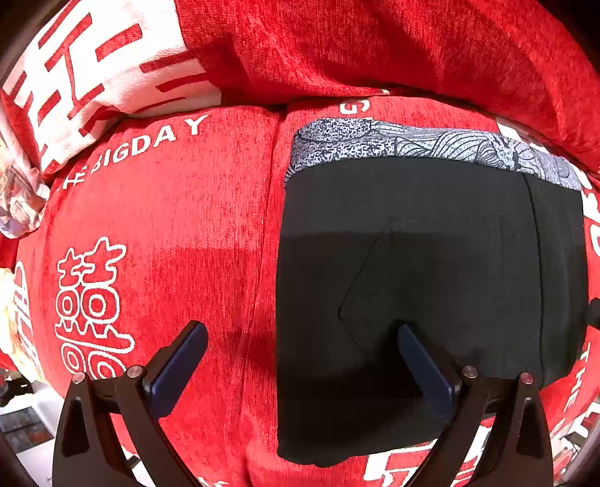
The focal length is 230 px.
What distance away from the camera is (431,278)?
9.6 centimetres

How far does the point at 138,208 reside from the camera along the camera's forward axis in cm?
19.1

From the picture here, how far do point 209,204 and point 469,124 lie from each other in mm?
292

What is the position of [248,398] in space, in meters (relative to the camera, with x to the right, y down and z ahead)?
(-0.046, 0.121, 0.167)

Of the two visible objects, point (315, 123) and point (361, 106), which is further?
point (361, 106)

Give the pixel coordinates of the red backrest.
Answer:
(375, 49)

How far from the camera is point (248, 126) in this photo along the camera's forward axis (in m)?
0.215

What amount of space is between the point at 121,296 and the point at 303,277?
0.621ft

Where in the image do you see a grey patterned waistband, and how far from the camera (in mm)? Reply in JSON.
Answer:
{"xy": [431, 144], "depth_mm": 102}

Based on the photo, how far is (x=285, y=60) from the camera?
6.12 inches

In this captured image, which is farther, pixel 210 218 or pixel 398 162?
pixel 210 218

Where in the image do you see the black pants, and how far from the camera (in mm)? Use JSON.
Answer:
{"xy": [423, 270], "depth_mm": 97}

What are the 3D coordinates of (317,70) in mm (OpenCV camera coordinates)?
(15, -186, 177)

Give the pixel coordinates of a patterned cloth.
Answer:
(18,202)

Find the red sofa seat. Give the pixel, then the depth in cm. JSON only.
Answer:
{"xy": [180, 232], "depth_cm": 19.0}

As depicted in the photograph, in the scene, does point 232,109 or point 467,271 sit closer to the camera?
point 467,271

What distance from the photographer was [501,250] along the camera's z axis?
8.8 cm

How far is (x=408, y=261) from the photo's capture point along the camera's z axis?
10.0 centimetres

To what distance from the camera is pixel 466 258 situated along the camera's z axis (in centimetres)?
9.3

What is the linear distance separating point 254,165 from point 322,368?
0.189 m

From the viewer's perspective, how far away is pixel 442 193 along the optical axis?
0.320ft

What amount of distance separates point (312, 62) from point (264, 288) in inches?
8.67
